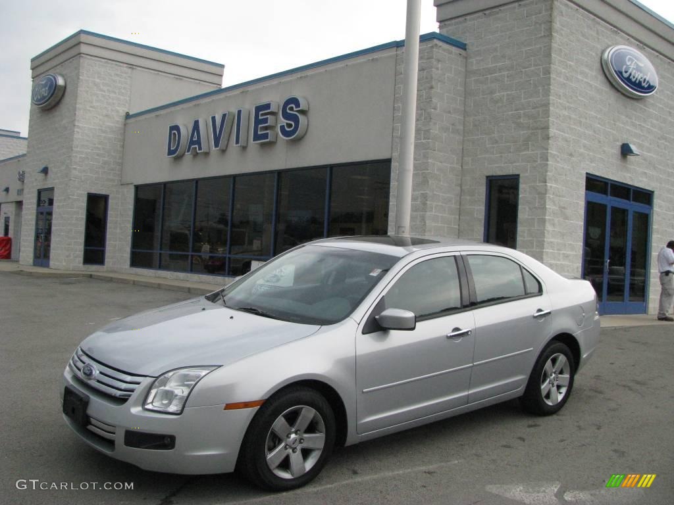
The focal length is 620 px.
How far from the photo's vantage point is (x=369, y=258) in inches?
189

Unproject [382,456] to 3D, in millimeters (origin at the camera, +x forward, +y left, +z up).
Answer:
(4414, -326, -1456)

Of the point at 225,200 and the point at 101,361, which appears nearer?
the point at 101,361

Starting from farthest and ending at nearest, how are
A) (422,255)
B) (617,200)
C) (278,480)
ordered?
(617,200)
(422,255)
(278,480)

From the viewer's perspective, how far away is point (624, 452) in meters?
4.72

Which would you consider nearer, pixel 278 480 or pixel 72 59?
pixel 278 480

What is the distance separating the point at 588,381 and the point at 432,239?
9.88ft

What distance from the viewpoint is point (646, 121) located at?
1388cm

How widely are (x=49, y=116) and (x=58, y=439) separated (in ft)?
69.7

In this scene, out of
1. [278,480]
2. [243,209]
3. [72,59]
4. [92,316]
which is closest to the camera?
[278,480]

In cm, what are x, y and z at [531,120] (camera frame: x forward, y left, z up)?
(1161, -364, 247)

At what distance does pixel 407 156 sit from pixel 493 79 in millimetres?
4320

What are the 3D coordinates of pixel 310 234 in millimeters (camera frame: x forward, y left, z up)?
(14602, 628, 426)

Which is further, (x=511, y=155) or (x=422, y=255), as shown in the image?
(x=511, y=155)

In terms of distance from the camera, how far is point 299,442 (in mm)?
3771

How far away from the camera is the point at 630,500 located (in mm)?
3867

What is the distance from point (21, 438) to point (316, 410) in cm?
229

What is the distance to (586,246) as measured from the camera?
12.6 m

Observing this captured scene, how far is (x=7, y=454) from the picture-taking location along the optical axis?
13.6ft

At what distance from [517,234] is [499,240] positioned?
49cm

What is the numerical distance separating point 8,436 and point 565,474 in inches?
156

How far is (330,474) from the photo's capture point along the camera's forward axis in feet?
13.3

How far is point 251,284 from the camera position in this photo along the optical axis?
5.11 metres
